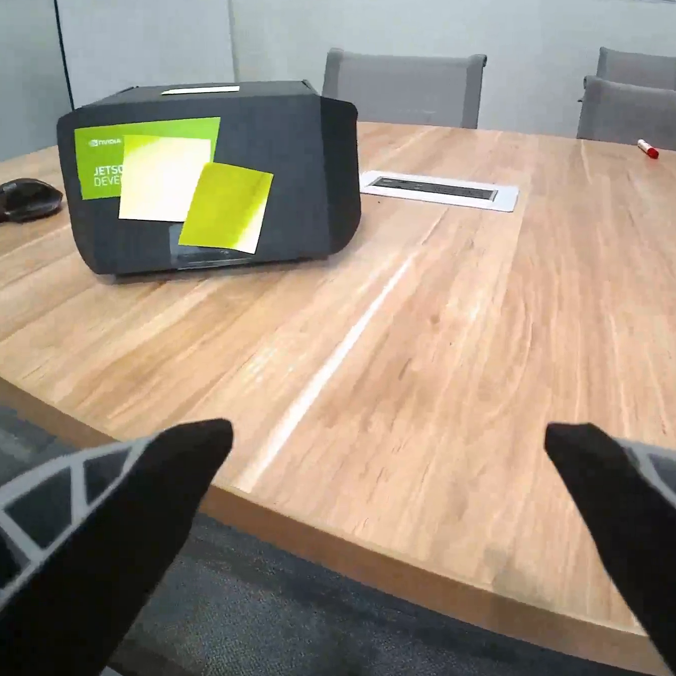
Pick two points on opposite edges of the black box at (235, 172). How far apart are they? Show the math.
Physical span: about 27.8 cm
Edge pixels: (64, 185), (357, 164)
Span in pixels = sqrt((357 - 64)^2 + (185 - 164)^2) = 294 px
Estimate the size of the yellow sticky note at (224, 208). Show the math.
Physical span: about 7.6 cm
Edge pixels: (216, 247), (234, 166)
Span in pixels = sqrt((234 - 216)^2 + (247 - 166)^2) = 83 px
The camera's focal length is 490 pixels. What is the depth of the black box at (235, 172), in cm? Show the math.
Distance = focal length * physical span / span in pixels = 490 * 27.8 / 294 = 46.3 cm
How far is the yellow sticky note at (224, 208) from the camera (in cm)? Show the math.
Distance = focal length * physical span / span in pixels = 490 * 7.6 / 83 = 44.9 cm
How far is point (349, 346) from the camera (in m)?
0.370
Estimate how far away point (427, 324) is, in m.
0.398
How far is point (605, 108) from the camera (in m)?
1.156
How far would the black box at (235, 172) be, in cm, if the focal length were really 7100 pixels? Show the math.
Distance = focal length * physical span / span in pixels = 7100 * 27.8 / 294 = 671.4 cm
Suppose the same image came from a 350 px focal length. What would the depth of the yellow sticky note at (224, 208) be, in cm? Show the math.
Distance = focal length * physical span / span in pixels = 350 * 7.6 / 83 = 32.0 cm
